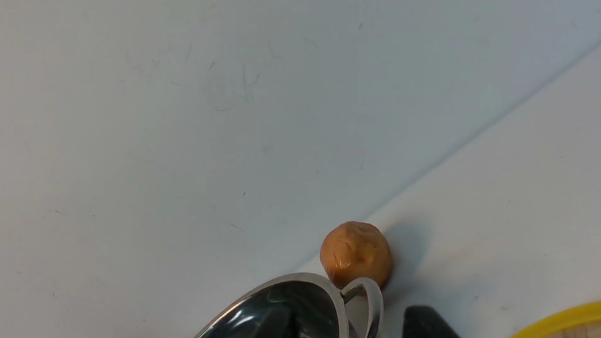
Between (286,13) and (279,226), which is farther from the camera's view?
(279,226)

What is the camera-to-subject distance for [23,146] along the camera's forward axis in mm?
632

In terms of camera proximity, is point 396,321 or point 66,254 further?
point 66,254

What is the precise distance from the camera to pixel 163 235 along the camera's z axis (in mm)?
680

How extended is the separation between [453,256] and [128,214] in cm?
37.8

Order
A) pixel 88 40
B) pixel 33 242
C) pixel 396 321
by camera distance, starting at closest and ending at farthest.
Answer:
pixel 396 321
pixel 88 40
pixel 33 242

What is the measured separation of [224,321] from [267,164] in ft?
0.591

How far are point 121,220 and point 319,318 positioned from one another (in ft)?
1.029

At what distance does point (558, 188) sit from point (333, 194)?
0.855ft

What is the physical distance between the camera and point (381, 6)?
54.1 cm

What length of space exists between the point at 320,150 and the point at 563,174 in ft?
0.831

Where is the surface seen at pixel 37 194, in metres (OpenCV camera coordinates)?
(-0.294, 0.029, 0.660)

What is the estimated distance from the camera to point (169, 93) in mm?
595

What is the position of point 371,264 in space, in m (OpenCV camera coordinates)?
(0.062, 0.084, 0.497)

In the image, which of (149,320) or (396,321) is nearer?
(396,321)

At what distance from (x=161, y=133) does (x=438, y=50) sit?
0.296 m

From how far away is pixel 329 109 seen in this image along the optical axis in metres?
0.595

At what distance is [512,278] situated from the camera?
41.0 cm

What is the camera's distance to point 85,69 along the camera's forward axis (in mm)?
587

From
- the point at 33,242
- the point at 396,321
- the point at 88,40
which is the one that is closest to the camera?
the point at 396,321

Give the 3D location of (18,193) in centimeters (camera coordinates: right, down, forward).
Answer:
(-31.4, 2.8, 66.0)

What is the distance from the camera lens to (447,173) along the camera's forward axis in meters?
0.586

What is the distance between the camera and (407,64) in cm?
56.8
